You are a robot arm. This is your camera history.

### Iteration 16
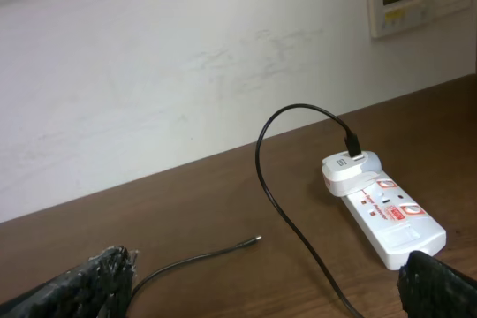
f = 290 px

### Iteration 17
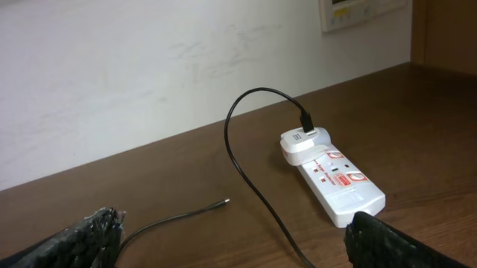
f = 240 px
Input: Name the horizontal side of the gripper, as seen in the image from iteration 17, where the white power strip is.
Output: right
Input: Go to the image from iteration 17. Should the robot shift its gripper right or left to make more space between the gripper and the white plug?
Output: left
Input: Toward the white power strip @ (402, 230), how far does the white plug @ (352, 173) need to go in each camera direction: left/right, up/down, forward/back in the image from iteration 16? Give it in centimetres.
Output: right 3.4, down 5.4, back 5.9
